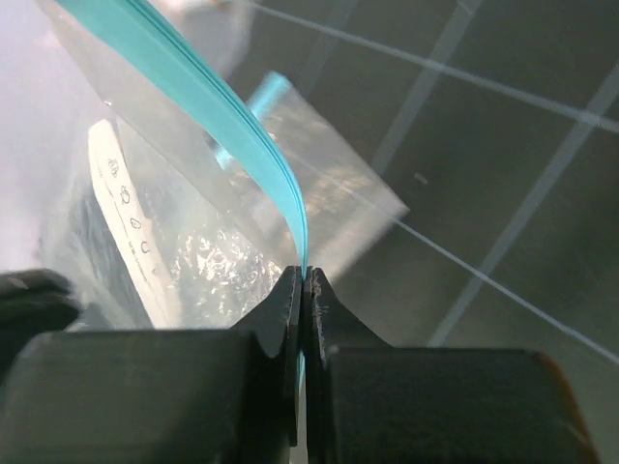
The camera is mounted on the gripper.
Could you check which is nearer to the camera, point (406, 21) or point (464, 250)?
point (464, 250)
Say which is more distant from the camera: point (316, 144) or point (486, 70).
point (316, 144)
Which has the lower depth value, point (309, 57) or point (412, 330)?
point (412, 330)
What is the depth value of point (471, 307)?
24.3cm
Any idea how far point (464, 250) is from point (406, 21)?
17.9cm
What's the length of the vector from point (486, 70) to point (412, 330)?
18.3cm
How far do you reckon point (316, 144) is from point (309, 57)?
8.3cm
